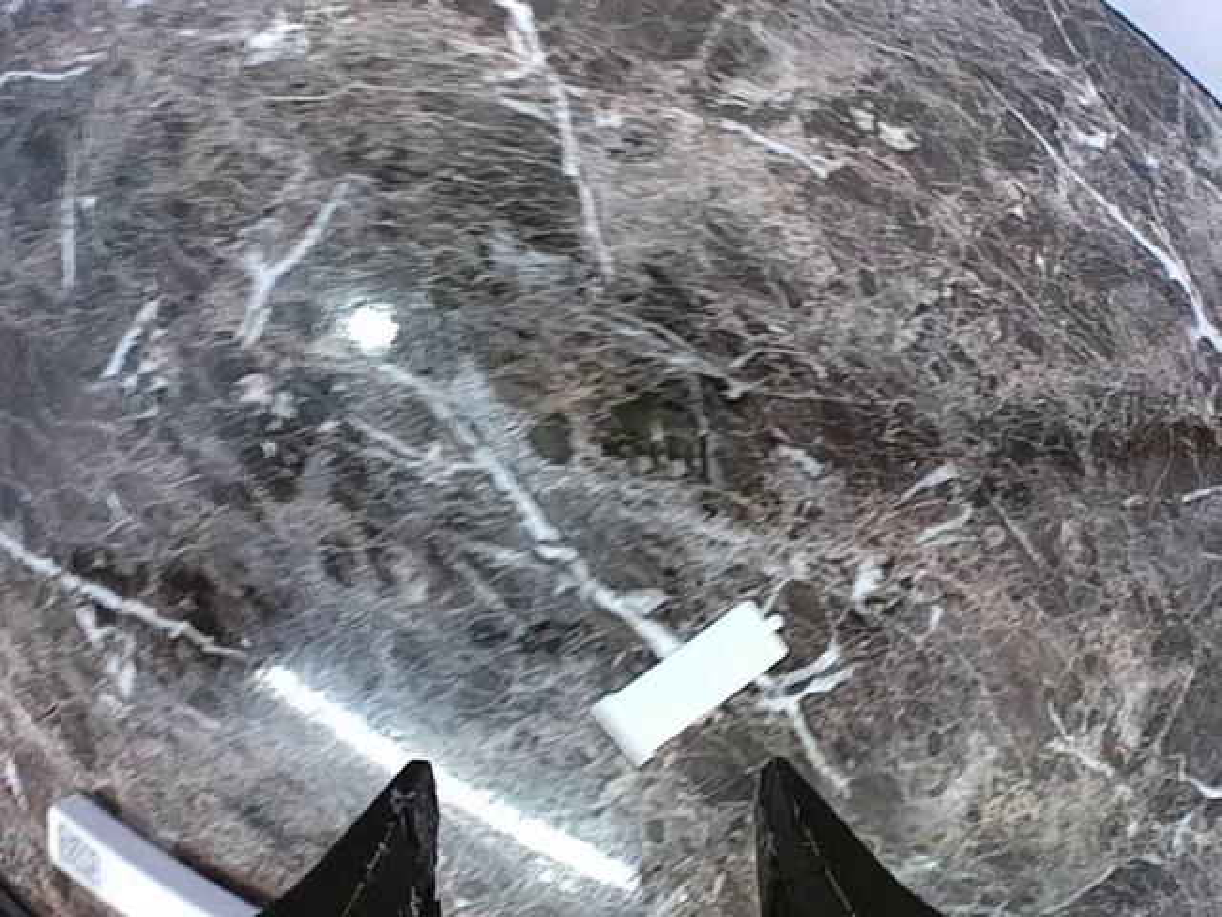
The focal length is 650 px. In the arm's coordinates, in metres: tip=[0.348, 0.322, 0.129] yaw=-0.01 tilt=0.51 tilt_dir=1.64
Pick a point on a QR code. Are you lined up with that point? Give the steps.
QR code: pixel (83, 860)
Going straight down, the gripper lands at: (610, 643)
Offset right in the image ≈ -0.230 m
Offset up in the image ≈ -0.117 m
Image right, in the arm's axes = (cos(yaw), sin(yaw)) = (cos(-0.01), sin(-0.01)) = (1.000, -0.010)
Image up, in the arm's axes = (-sin(yaw), cos(yaw)) = (0.010, 1.000)
Move = offset right · image right + offset up · image up = -0.230 · (1.000, -0.010) + (-0.117) · (0.010, 1.000) = (-0.231, -0.115) m
New position = tip + move = (0.348, 0.322) + (-0.231, -0.115) = (0.117, 0.207) m
Distance to move = √((-0.231)² + (-0.115)²) = 0.258 m
Lined up (within 0.02 m)? 0.258 ≥ 0.02, so no
